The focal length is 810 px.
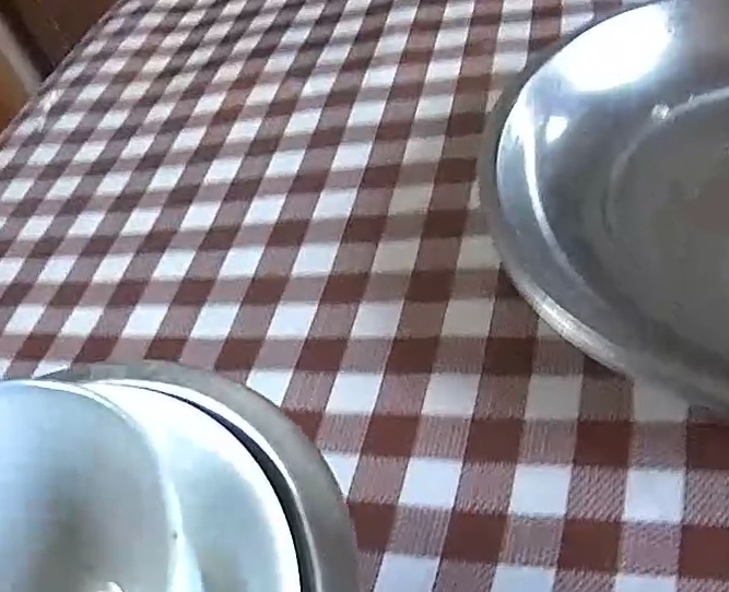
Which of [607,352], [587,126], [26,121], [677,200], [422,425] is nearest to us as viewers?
[607,352]

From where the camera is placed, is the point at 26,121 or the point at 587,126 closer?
the point at 587,126

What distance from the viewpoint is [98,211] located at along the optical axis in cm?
36.3

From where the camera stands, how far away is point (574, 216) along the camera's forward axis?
0.839 ft

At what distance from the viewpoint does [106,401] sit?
0.135 meters

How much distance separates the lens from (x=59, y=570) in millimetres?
154

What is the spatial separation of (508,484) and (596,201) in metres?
0.107

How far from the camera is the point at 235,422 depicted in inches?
5.51

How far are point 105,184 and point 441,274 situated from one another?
0.189 meters

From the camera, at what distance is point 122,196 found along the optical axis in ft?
1.205

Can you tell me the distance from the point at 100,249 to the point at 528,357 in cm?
19.6

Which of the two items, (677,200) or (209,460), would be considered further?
(677,200)

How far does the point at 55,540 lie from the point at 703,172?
0.763ft

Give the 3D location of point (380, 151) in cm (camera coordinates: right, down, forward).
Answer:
(0.8, -5.9, 33.1)

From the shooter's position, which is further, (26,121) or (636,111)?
(26,121)

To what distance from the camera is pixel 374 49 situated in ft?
1.296

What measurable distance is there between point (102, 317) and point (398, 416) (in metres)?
0.136

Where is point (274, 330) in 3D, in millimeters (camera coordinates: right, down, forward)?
(-30, 12, 276)

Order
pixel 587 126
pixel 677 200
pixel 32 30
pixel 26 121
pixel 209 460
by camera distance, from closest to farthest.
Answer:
pixel 209 460
pixel 677 200
pixel 587 126
pixel 26 121
pixel 32 30

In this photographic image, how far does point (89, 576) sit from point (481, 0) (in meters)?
0.346

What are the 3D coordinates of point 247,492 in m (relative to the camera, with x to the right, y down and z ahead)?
(-0.018, 0.031, 0.126)

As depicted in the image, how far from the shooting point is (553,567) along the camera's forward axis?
0.187m

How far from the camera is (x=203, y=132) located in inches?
15.16
